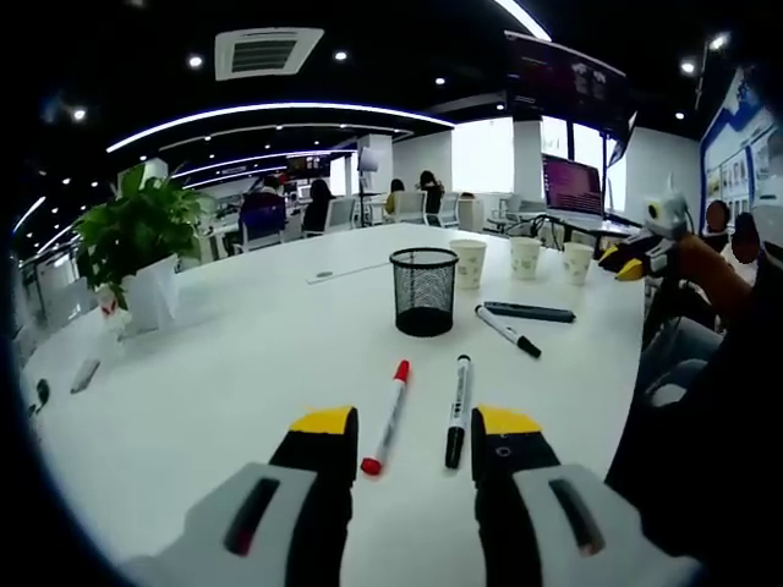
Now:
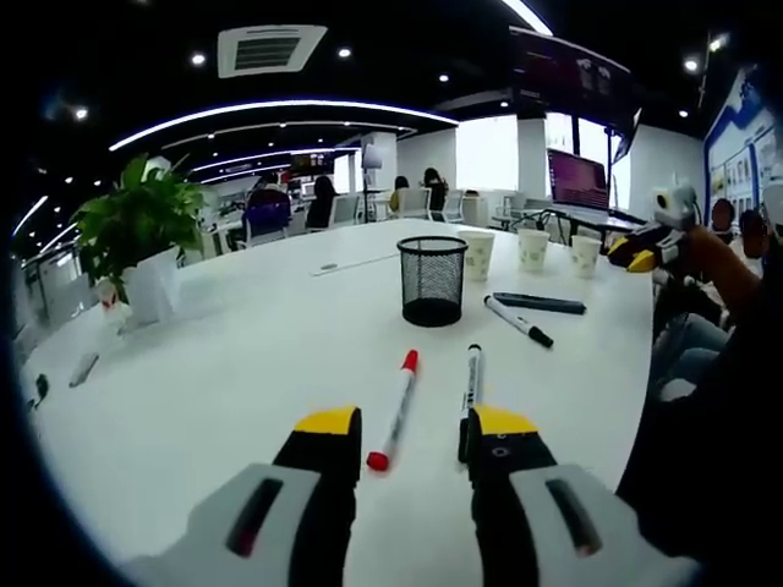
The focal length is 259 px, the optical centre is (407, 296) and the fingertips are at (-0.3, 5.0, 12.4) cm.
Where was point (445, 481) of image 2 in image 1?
[435, 485]
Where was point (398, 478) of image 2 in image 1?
[390, 483]
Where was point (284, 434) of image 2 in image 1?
[281, 435]
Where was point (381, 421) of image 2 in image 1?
[374, 428]
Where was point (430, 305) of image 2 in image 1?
[422, 314]
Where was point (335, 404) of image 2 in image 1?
[331, 404]
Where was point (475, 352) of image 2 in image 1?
[464, 363]
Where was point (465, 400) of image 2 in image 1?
[453, 409]
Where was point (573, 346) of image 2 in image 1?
[561, 356]
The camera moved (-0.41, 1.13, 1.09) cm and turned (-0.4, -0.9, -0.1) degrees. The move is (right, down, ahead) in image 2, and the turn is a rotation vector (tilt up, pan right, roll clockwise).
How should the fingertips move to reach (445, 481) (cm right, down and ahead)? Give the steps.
Same point in image 1: (435, 485)
Lens distortion: too large to triangulate
Depth by eye ~ 13.7 cm
Right of the camera ~ 2.5 cm
Down from the camera ~ 12.1 cm
Offset = (right, down, depth) - fingertips = (2.5, 12.1, 13.7) - (-0.3, 5.0, 12.4) = (2.8, 7.1, 1.3) cm
Is that point where the fingertips would close? no
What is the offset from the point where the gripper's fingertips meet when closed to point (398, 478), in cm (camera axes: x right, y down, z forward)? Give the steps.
Same point in image 1: (390, 483)
Lens distortion: too large to triangulate
Depth by eye ~ 14.1 cm
Right of the camera ~ -0.6 cm
Down from the camera ~ 12.1 cm
Offset = (right, down, depth) - fingertips = (-0.6, 12.1, 14.1) - (-0.3, 5.0, 12.4) = (-0.3, 7.1, 1.7) cm
Is that point where the fingertips would close? no
